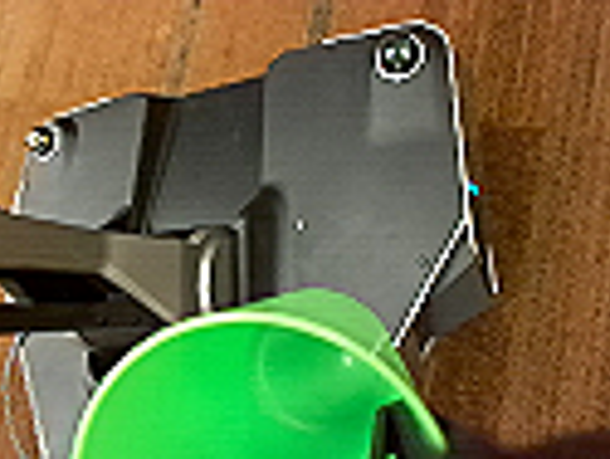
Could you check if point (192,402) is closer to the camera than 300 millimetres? yep
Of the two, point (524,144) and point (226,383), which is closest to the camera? point (226,383)
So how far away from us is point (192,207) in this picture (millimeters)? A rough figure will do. 562
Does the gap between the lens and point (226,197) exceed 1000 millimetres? nope
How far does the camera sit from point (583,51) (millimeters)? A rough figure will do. 645
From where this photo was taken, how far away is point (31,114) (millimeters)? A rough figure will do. 1161
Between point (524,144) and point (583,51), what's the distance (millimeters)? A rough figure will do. 168
